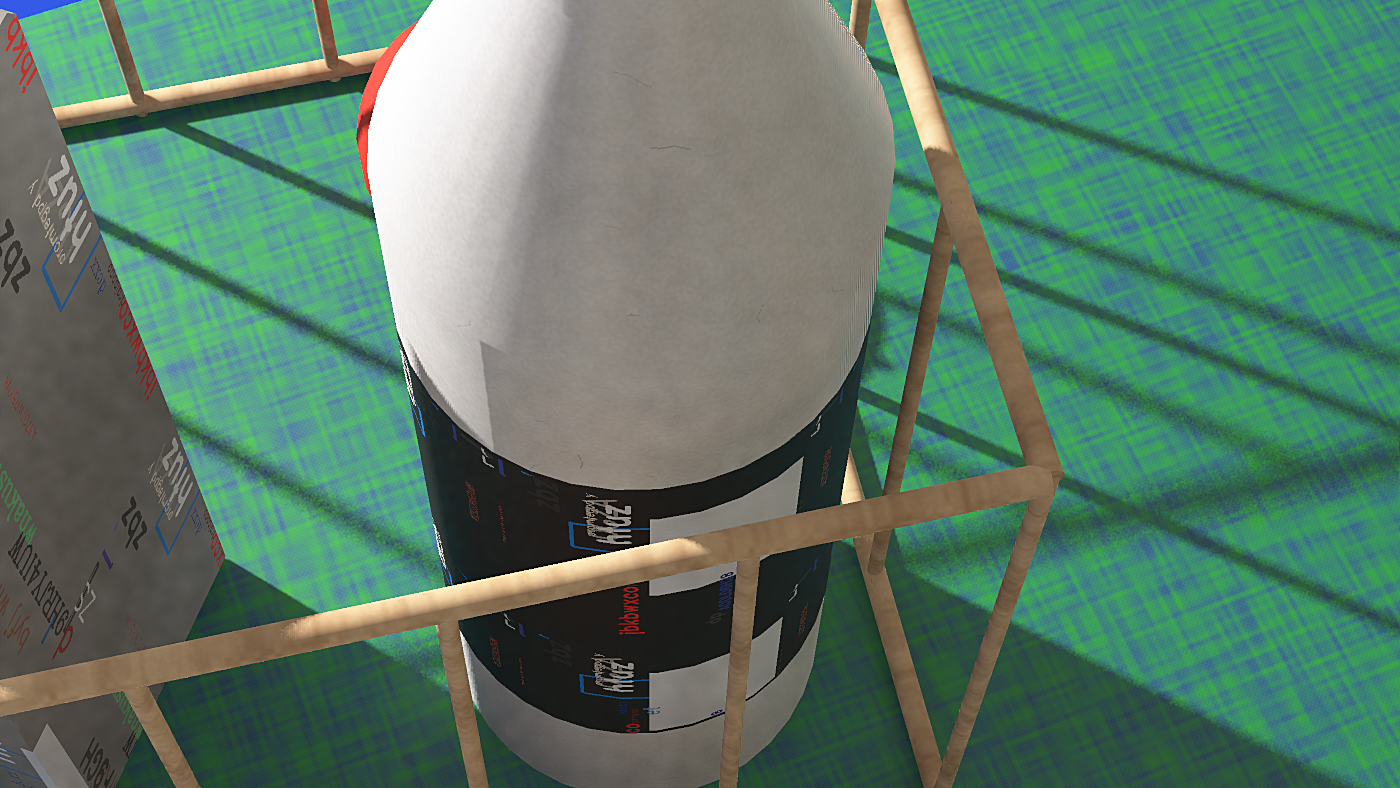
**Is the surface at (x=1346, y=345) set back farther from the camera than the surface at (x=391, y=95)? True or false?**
true

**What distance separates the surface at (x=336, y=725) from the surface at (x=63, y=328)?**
approx. 13.6cm

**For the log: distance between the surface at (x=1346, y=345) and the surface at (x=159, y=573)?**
approx. 26.5cm

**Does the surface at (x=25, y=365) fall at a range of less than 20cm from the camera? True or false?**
false

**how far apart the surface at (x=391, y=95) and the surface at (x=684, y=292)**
approx. 5.3cm

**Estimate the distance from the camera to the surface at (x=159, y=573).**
approx. 48.6cm

